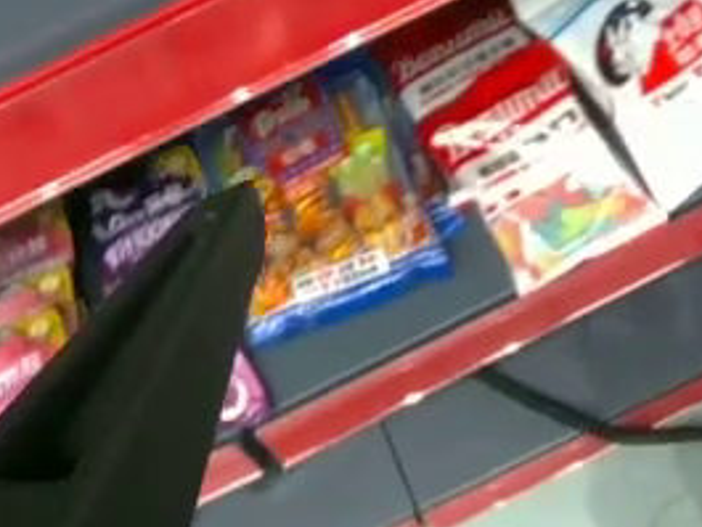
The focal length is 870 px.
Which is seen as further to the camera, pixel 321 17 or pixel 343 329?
pixel 343 329

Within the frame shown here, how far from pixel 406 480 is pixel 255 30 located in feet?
2.73

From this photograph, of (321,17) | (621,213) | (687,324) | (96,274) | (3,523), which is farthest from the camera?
(687,324)

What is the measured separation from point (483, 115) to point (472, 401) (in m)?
0.48

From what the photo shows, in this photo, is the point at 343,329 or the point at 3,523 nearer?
the point at 3,523

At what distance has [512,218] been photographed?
2.166 feet

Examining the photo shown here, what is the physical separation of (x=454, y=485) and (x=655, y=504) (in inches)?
9.79

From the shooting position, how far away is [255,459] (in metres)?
0.72

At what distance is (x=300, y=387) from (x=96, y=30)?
0.43 metres

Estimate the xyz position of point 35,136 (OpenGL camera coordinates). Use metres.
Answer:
(-0.102, 0.042, -0.319)

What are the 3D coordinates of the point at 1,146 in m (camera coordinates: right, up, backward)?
(-0.113, 0.039, -0.320)

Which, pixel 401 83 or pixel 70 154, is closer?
pixel 70 154

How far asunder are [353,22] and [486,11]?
476mm

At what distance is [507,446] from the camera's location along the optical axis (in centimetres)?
102.7

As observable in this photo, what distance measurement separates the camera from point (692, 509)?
3.299ft

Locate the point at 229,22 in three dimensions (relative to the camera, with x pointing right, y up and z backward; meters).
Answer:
(-0.038, 0.079, -0.300)

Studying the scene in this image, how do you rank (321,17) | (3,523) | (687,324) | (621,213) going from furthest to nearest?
(687,324) > (621,213) > (321,17) > (3,523)

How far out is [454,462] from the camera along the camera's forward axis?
1043 millimetres

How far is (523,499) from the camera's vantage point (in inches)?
41.96

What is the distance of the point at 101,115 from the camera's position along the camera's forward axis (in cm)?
31.5

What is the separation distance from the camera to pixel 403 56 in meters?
0.75

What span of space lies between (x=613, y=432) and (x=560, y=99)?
1.606ft

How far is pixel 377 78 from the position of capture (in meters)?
0.74
